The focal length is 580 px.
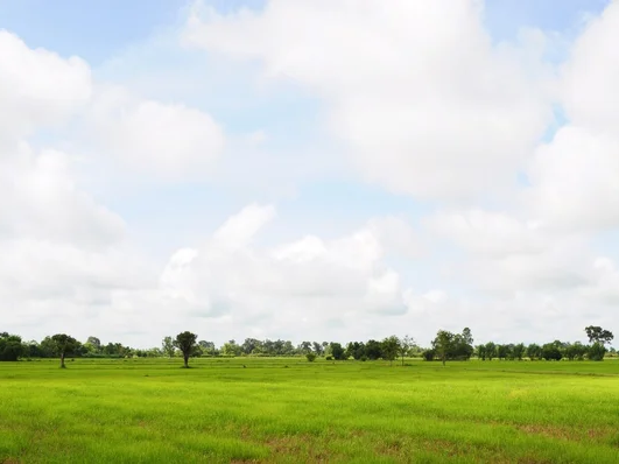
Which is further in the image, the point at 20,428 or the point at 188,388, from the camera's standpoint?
the point at 188,388

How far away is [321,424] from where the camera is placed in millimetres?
22945

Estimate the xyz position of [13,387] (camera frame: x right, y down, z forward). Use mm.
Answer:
(-20311, 10684, 39347)

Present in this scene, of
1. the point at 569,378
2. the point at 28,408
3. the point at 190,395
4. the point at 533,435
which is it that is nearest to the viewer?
the point at 533,435

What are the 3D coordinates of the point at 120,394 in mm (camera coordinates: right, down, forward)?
(-11252, 9694, 34267)

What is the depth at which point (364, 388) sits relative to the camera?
42532 mm

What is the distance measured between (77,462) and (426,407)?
60.0 feet

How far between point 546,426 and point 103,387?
94.0 ft

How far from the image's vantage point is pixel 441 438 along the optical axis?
20.5 metres

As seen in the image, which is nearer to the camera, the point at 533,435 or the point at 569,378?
the point at 533,435

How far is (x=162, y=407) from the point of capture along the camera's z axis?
27472 millimetres

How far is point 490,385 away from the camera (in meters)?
48.3

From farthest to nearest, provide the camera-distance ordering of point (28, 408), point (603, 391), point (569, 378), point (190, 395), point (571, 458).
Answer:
point (569, 378), point (603, 391), point (190, 395), point (28, 408), point (571, 458)

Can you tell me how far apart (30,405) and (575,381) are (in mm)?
48221

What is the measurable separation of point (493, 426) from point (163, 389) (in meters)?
22.5

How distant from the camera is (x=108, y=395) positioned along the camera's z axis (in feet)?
109

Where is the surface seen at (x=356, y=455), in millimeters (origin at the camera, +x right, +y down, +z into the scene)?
(1393, 6688, 17334)

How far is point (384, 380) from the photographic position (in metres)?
56.7

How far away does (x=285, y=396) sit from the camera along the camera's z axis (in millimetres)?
34073

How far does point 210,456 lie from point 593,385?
140 ft

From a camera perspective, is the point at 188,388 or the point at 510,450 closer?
the point at 510,450

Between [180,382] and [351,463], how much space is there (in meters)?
34.2

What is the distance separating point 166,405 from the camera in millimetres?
28579
